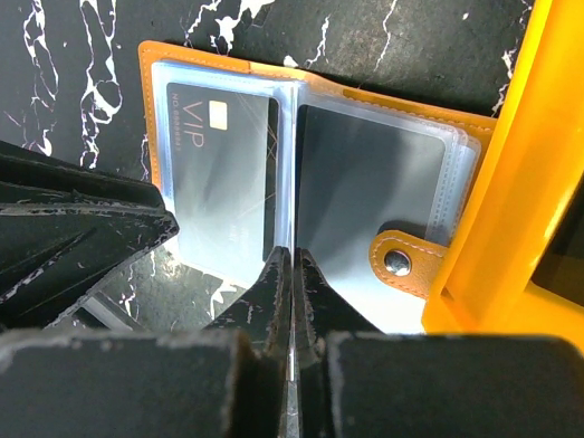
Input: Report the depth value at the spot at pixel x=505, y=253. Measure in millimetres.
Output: Close to 111 millimetres.
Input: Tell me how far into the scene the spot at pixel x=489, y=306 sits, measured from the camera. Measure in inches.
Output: The camera is 4.8 inches from the spot at pixel x=489, y=306.
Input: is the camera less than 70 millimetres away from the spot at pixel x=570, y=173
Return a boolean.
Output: False
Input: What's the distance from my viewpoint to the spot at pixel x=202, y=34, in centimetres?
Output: Roughly 17.8 centimetres.
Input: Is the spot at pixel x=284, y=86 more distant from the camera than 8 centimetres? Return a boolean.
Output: True
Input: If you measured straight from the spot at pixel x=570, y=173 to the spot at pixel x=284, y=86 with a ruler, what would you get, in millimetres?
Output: 97 millimetres
